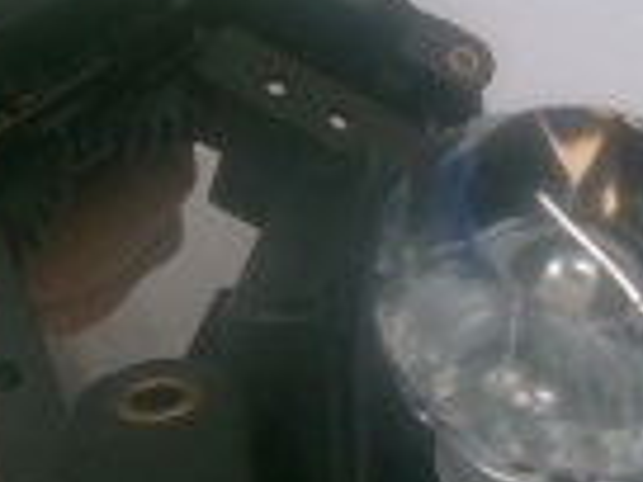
**Question:** Range to the surface at [49, 44]?
Options: 41 mm | 137 mm | 75 mm | 22 mm
**Answer:** 137 mm

**Question:** How far from the camera would you say the surface at [26, 125] is?
Options: 212 mm | 135 mm | 86 mm | 333 mm
**Answer:** 135 mm

**Question:** Depth reading at the surface at [319, 92]?
Options: 303 mm | 73 mm | 149 mm
**Answer:** 149 mm

**Question:** What distance separates the surface at [49, 44] from the surface at [26, 125]? No need to be exact.
**Answer:** 11 mm

**Question:** Work out how far the surface at [40, 248] is from the camera's viewpoint.
Options: 77 mm | 154 mm
**Answer:** 154 mm

**Question:** Estimate how far from the lens the surface at [598, 25] is.
Options: 1587 mm | 355 mm | 585 mm | 964 mm
**Answer:** 355 mm

